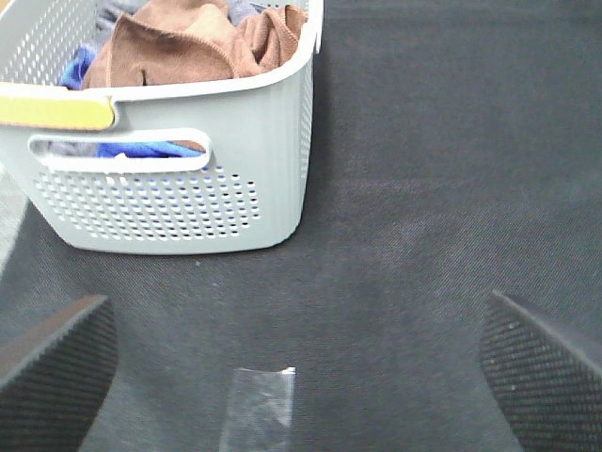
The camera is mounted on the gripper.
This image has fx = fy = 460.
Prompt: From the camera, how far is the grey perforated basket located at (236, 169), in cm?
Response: 33 centimeters.

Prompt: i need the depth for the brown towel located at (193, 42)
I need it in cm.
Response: 44 centimeters.

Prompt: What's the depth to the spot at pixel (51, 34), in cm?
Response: 45 centimeters.

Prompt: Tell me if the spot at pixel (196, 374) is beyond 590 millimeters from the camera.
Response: No.

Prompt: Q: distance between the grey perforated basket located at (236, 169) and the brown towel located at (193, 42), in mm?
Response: 177 millimeters.

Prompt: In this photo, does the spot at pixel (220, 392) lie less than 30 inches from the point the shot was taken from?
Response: Yes.

